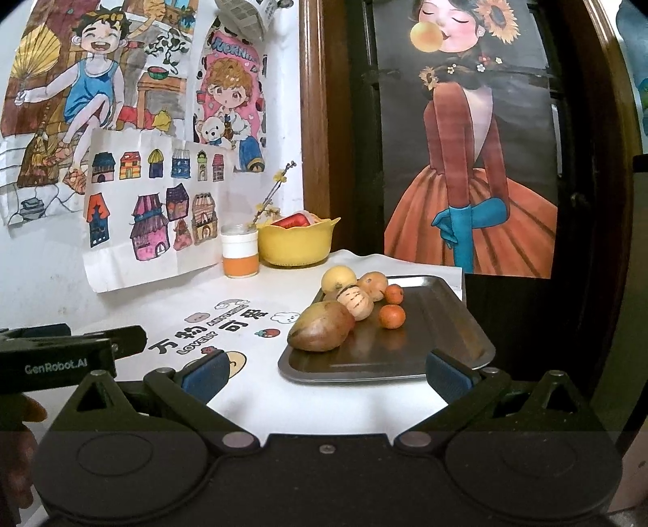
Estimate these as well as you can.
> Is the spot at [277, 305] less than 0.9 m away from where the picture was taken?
yep
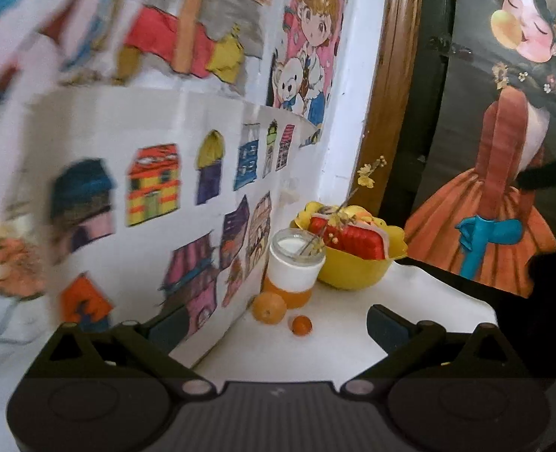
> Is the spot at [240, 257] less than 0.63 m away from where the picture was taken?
yep
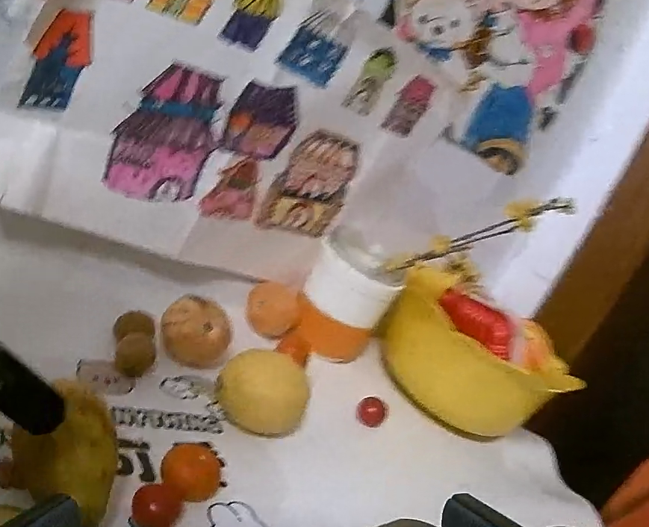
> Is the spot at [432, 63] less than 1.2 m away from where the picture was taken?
yep
